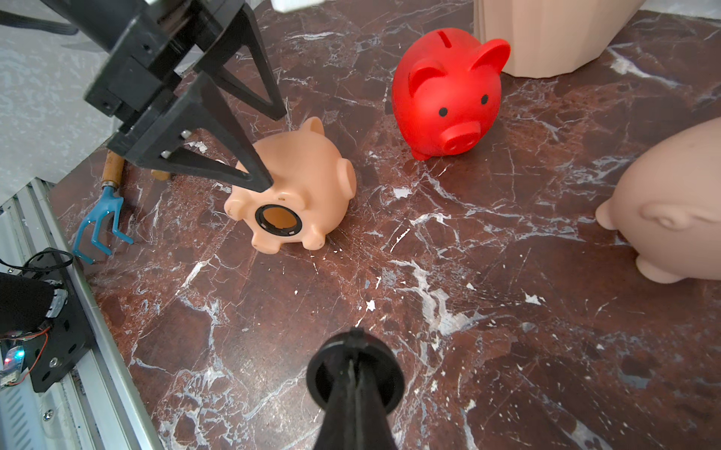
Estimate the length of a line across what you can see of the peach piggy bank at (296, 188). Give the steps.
Actual size ~ 10.7 cm
Edges: (247, 224), (341, 157)
Size in pixels = sqrt((341 - 247)**2 + (224 - 157)**2) = 115 px
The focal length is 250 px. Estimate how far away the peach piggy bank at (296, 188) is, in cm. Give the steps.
Distance = focal length * actual size / size in pixels = 250 * 10.7 / 115 = 23.3 cm
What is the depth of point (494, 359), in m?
0.211
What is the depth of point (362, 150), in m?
0.335
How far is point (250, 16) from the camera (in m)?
0.200
